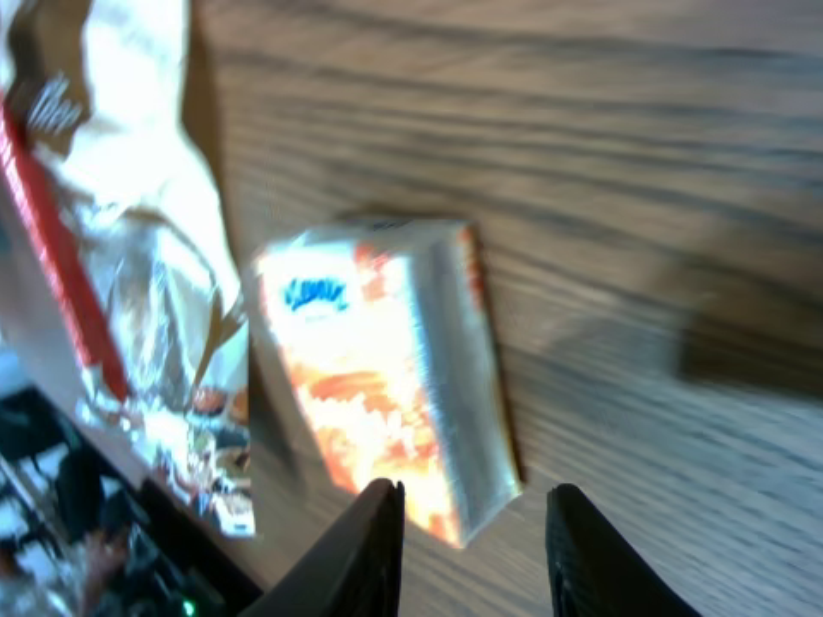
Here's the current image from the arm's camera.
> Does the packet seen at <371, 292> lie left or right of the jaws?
left
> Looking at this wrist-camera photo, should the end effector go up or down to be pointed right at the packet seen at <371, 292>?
up
